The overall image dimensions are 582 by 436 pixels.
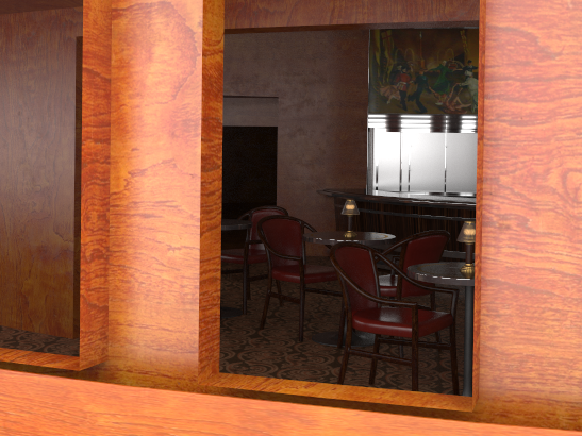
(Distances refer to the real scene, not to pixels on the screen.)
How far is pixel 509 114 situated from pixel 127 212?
51.1 inches

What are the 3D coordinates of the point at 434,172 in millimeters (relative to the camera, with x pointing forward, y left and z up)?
(14742, -2255, 711)

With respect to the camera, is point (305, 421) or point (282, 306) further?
point (282, 306)

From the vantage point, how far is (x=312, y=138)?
14.5 metres

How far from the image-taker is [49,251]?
6597 millimetres

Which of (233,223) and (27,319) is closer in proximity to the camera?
(27,319)

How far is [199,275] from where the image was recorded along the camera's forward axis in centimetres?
292

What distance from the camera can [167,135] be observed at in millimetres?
3103

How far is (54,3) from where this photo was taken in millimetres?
6179

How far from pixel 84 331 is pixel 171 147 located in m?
0.66

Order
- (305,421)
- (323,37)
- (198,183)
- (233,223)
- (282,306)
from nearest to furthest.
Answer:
(305,421) → (198,183) → (233,223) → (282,306) → (323,37)

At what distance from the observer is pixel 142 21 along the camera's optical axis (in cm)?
311

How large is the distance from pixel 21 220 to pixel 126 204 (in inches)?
151

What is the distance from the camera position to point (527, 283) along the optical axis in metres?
2.76

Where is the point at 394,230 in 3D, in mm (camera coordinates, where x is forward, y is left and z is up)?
(12860, -1408, -164)

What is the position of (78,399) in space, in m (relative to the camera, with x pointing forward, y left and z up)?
(3.04, 0.67, -0.57)

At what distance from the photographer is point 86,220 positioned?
3.09m

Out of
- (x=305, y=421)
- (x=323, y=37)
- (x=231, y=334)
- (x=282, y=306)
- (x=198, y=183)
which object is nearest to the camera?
(x=305, y=421)

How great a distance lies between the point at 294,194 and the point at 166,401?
11.7 m

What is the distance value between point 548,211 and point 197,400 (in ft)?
3.89

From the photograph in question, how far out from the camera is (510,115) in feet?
8.97

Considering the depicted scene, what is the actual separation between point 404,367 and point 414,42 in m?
9.44

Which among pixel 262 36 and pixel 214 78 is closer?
pixel 214 78
